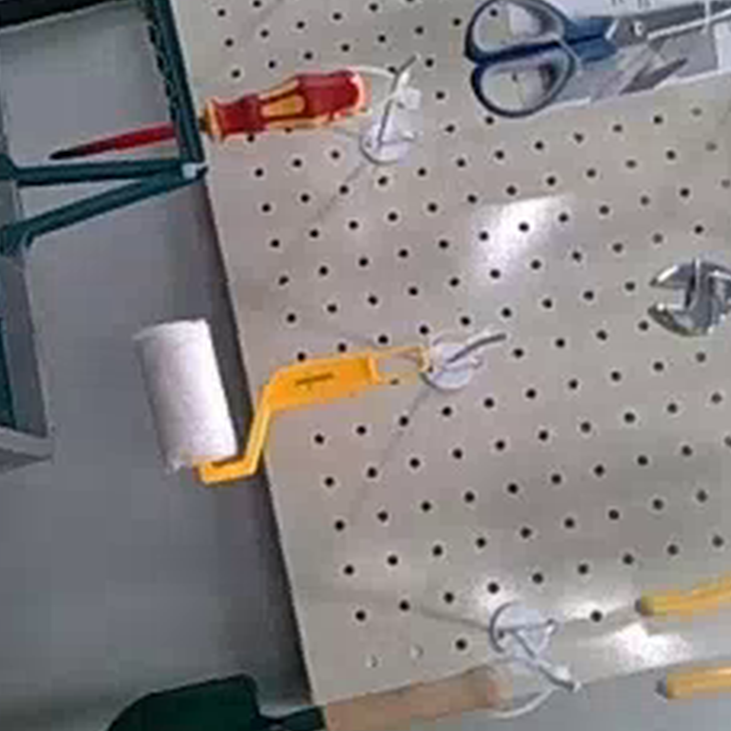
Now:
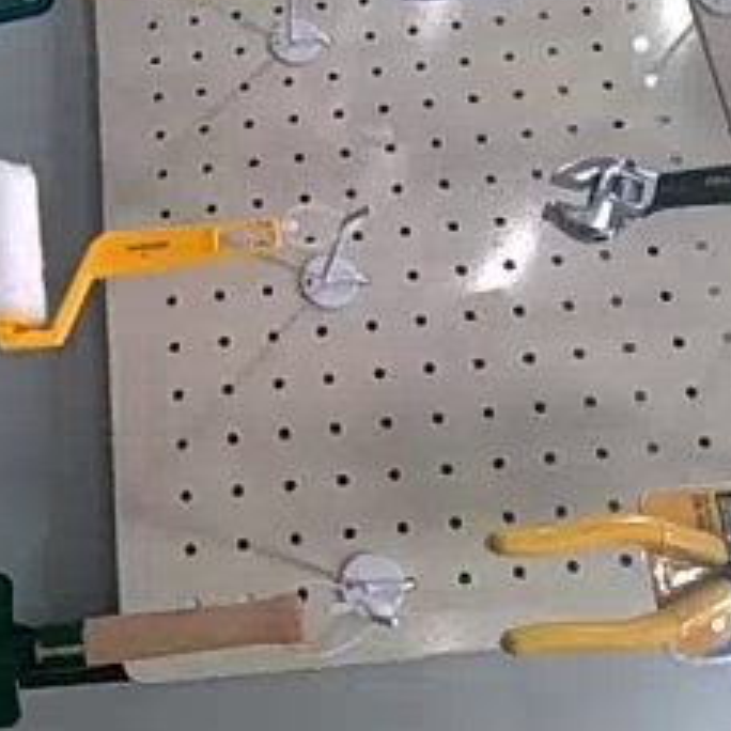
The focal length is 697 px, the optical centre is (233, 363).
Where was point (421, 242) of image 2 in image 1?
[522, 321]
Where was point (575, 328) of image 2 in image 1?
[666, 386]
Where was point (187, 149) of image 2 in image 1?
[301, 256]
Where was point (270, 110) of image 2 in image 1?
[371, 210]
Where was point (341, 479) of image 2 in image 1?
[480, 541]
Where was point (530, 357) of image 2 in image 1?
[630, 416]
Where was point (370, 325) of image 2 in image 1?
[487, 402]
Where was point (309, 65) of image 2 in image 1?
[399, 163]
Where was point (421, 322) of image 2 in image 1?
[531, 394]
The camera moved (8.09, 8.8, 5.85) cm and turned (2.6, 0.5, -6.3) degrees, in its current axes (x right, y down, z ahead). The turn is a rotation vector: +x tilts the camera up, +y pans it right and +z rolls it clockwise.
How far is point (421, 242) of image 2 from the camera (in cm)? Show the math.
Match in image 1: (522, 321)
Lens distortion: small
Without the rotation = (522, 321) rotated by (-2.6, -0.5, 6.3) degrees = (516, 384)
Shift in y = 384 - 242 = 142 px
Pixels from centre = 384 - 363 = 21 px
Depth = (focal length * move down - pixels from centre * move ahead) / shift = (697 * 8.8 - 21 * 5.85) / 142 = (6133.6 - 122.85) / 142 = 6010.75 / 142 = 42.3 cm
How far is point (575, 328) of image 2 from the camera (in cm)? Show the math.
Match in image 1: (666, 386)
Lens distortion: small
Without the rotation = (666, 386) rotated by (-2.6, -0.5, 6.3) degrees = (653, 465)
Shift in y = 465 - 328 = 137 px
Pixels from centre = 465 - 363 = 102 px
Depth = (focal length * move down - pixels from centre * move ahead) / shift = (697 * 8.8 - 102 * 5.85) / 137 = (6133.6 - 596.7) / 137 = 5536.9 / 137 = 40.4 cm
